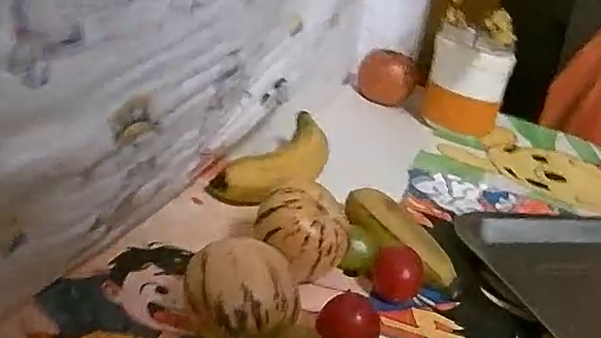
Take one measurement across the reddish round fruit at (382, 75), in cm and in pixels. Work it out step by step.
Physical size ≈ 6.4 cm
Edge pixels: (359, 65), (414, 89)
Size in pixels = √((414 - 359)² + (89 - 65)²) = 60 px
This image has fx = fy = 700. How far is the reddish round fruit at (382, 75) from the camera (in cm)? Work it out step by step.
Distance = focal length · physical size / size in pixels = 700 · 6.4 / 60 = 74.7 cm
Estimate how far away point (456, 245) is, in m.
0.459
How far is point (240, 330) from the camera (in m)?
0.287
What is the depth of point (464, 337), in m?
0.360
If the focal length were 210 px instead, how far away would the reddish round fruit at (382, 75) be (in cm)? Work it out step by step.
Distance = focal length · physical size / size in pixels = 210 · 6.4 / 60 = 22.4 cm
